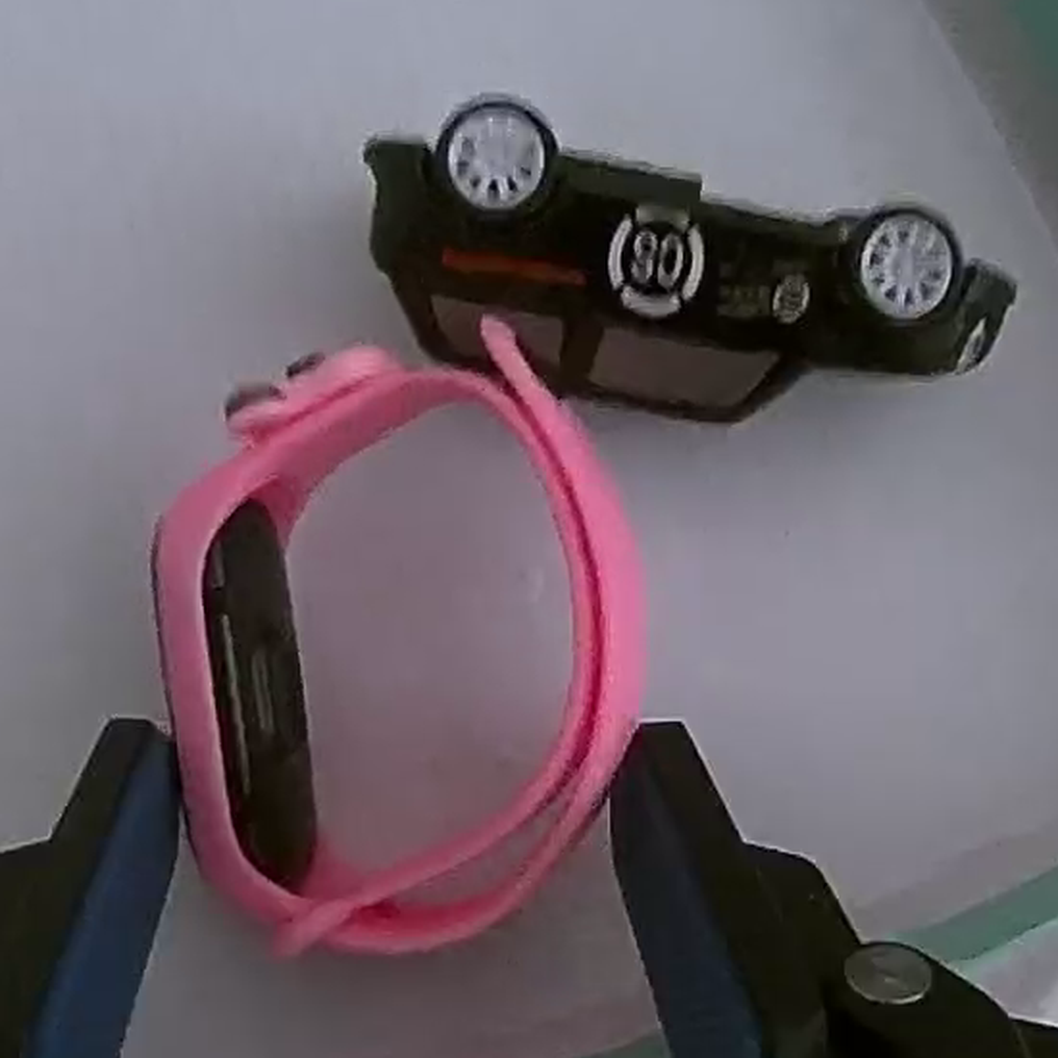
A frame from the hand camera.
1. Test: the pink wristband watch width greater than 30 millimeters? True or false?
true
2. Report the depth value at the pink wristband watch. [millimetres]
122
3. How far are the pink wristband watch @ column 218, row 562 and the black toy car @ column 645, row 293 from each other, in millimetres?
52
